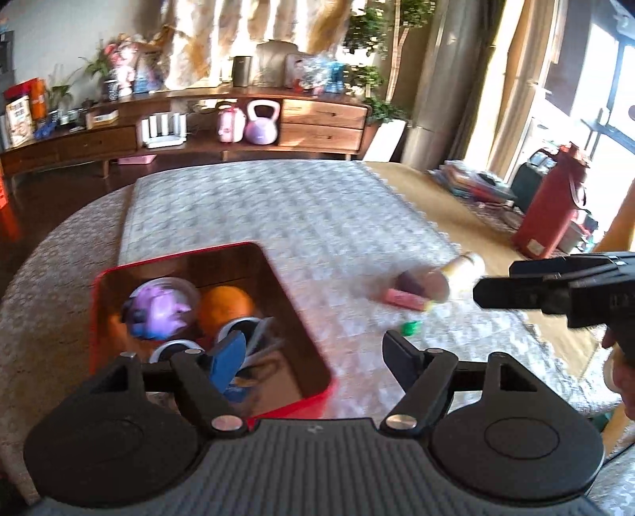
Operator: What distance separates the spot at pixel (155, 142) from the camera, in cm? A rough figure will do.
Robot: ~147 centimeters
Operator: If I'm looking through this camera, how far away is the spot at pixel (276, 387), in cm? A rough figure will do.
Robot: ~25 centimeters
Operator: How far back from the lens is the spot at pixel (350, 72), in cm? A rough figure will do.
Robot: ~167 centimeters
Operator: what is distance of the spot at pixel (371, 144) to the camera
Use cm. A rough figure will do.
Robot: ~176 centimeters
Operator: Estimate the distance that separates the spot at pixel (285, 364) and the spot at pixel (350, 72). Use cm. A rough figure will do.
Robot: ~197 centimeters
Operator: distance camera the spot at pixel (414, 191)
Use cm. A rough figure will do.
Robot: ~64 centimeters
